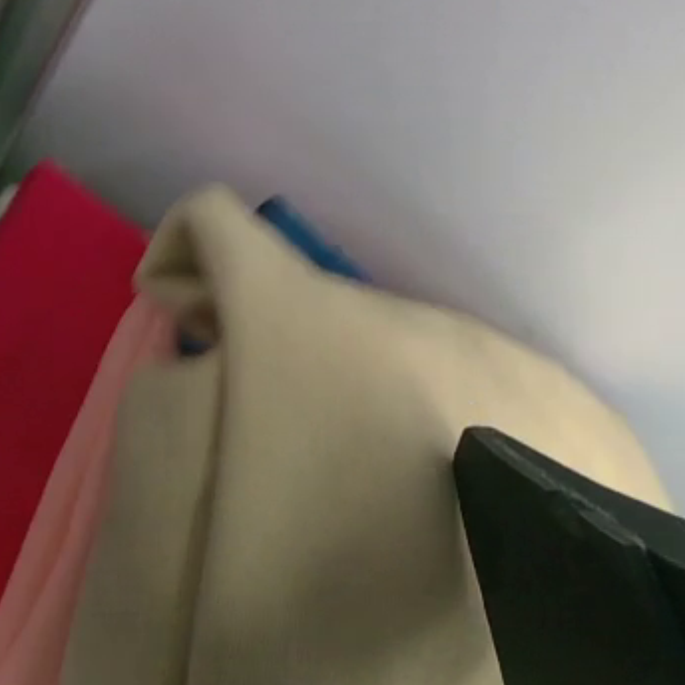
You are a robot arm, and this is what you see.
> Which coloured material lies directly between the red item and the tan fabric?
The pink material
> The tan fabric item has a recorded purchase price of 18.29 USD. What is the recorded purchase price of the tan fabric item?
18.29 USD
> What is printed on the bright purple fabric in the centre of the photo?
The central fabric is tan, not purple.
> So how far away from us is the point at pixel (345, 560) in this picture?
About 13.3 centimetres.
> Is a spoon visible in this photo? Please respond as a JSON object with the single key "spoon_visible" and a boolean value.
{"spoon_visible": false}
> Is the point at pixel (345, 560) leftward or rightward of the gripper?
Right.
